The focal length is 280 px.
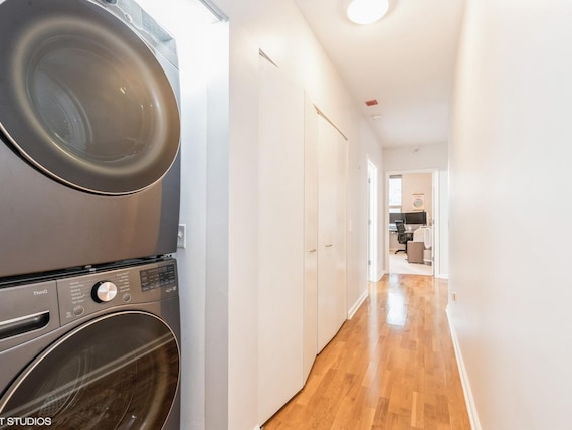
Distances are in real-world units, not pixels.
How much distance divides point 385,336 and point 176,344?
92.6 inches

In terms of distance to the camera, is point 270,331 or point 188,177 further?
point 270,331

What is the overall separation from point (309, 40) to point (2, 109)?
7.02ft

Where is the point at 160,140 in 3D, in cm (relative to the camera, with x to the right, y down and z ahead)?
(-45, -27, 103)

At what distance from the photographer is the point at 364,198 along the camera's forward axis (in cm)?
420

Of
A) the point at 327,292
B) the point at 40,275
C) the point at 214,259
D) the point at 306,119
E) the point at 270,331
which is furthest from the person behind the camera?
the point at 327,292

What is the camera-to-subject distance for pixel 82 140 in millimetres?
821

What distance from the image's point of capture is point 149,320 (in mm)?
987

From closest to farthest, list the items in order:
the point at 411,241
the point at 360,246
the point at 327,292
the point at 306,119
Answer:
the point at 306,119, the point at 327,292, the point at 360,246, the point at 411,241

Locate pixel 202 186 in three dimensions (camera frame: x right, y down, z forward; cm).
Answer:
(-38, -13, 130)

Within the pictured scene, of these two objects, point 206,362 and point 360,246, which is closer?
point 206,362

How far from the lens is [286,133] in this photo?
179 centimetres

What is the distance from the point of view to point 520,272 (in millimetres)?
869

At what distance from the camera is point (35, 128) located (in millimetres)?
698

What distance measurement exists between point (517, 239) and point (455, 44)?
233 centimetres

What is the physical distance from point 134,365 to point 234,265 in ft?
1.68

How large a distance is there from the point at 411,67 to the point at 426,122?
1.85 metres

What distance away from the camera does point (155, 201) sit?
1.03 metres

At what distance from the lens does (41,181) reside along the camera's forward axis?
72 cm

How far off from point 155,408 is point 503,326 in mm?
1309

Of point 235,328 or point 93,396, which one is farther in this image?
point 235,328

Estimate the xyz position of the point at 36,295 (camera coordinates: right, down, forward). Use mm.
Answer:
(-613, 198, 710)

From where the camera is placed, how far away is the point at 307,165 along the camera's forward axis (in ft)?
6.87
